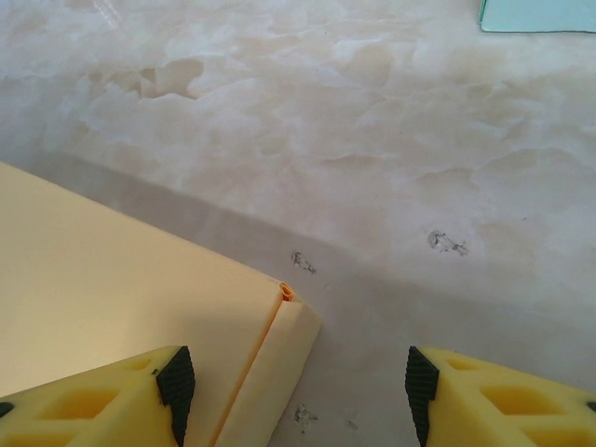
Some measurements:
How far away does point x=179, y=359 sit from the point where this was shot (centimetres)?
8.5

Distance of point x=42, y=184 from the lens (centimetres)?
13.2

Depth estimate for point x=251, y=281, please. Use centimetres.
10.1

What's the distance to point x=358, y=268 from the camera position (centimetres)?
13.6

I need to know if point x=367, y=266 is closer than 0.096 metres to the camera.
no

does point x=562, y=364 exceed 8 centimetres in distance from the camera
yes

